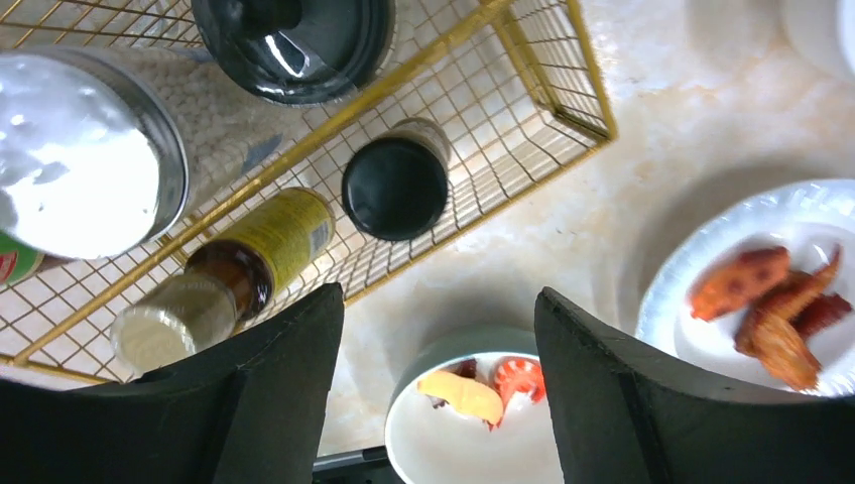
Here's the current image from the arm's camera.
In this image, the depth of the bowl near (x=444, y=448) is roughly 36.2 centimetres.
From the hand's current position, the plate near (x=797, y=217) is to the right.
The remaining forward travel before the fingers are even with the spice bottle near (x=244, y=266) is 2.3 centimetres.
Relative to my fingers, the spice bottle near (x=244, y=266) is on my left.
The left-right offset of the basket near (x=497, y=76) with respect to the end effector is 4.0 centimetres right.
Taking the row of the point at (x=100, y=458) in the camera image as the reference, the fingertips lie above it.
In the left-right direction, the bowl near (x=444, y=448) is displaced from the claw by 0.8 centimetres right.
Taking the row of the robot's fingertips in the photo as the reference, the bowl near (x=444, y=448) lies below it.
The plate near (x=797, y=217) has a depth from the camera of 28.1 centimetres.
